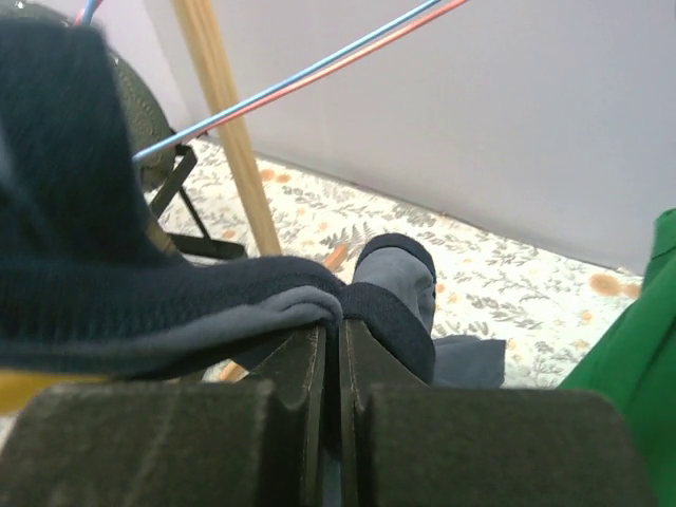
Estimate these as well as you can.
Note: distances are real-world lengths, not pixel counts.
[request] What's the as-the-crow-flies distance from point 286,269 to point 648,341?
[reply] 272 mm.
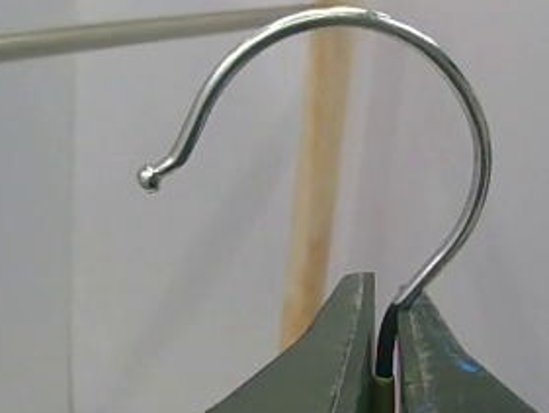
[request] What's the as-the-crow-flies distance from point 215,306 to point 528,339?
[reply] 283 mm.
